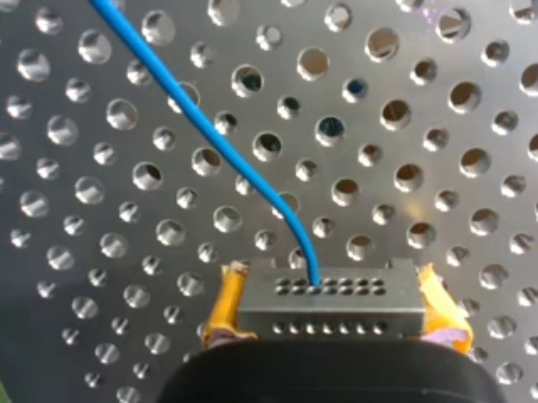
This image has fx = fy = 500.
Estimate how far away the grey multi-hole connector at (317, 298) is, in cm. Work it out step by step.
Physical size ≈ 4.0 cm
Endpoints: (241, 298), (421, 298)
Apparent size = 421 - 241 = 180 px
Distance = focal length × physical size / apparent size = 500 × 4.0 / 180 = 11.1 cm
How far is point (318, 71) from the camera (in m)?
0.149
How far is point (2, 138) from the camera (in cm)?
16.0
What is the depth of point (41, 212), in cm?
16.9
